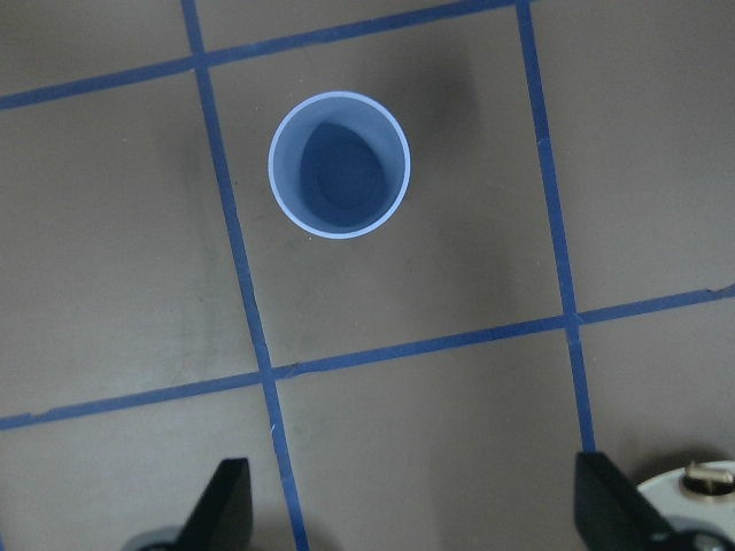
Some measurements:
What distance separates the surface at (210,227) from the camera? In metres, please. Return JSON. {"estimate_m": 0.402}
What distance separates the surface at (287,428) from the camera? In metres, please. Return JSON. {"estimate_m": 0.420}
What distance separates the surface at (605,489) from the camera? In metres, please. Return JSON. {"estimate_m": 0.125}
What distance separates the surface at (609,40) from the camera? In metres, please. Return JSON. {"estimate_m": 0.383}
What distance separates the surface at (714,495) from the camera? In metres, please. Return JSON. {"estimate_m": 0.406}
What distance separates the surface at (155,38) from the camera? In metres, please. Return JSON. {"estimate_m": 0.386}
